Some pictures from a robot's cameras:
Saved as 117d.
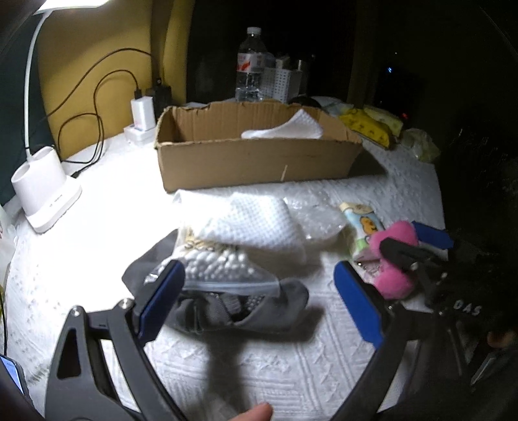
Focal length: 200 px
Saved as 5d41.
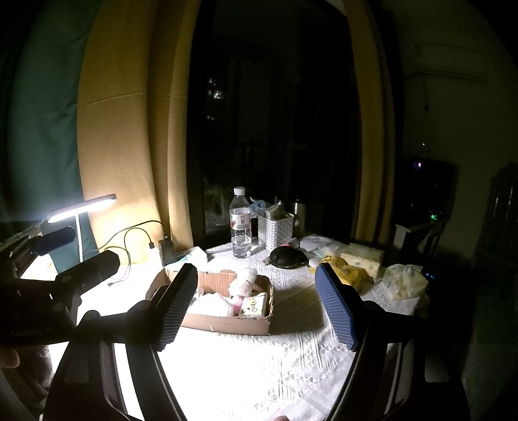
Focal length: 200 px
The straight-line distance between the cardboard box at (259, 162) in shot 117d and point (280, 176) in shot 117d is 4 centimeters.
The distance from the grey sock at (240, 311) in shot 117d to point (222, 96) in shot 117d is 59 centimeters.
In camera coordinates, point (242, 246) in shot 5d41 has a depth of 62 centimeters.
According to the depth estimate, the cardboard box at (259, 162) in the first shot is 22 centimeters from the camera.
